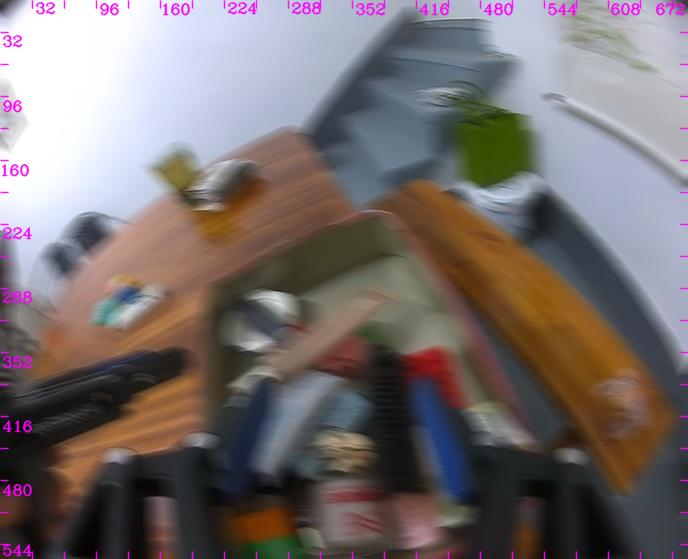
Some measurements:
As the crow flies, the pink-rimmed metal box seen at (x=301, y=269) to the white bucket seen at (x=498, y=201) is 36.9 inches.
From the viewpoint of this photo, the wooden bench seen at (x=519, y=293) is 21.9 inches away.
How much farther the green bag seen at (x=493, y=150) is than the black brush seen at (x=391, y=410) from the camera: 29.5 inches.
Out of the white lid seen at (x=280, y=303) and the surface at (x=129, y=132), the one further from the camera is the surface at (x=129, y=132).
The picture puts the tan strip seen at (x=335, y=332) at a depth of 7.6 inches.
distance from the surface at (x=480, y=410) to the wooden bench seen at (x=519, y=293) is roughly 20.3 inches
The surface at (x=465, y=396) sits 7.1 inches from the camera.
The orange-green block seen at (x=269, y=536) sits 4.8 inches from the camera.
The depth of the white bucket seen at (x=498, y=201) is 37.3 inches.
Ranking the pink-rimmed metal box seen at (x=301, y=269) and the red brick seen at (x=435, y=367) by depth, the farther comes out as the pink-rimmed metal box.
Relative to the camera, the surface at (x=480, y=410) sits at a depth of 5.5 inches.
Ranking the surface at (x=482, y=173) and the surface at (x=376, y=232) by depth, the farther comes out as the surface at (x=482, y=173).
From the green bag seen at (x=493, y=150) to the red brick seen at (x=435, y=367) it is 39.9 inches.
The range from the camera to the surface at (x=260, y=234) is 15.7 inches.
